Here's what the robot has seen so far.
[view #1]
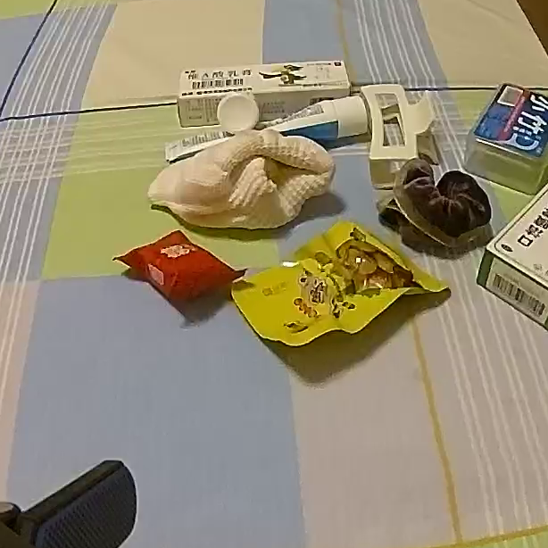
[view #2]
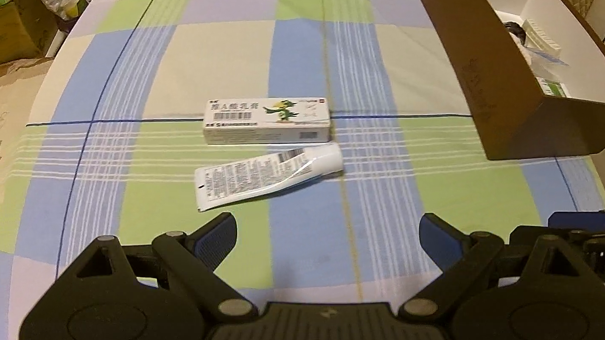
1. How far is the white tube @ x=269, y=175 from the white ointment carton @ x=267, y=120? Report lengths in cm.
~5.5 cm
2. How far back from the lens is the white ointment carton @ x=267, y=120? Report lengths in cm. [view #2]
~30.3 cm
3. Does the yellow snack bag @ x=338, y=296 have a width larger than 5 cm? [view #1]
yes
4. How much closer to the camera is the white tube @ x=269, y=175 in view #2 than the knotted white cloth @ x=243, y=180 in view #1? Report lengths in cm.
8.8 cm
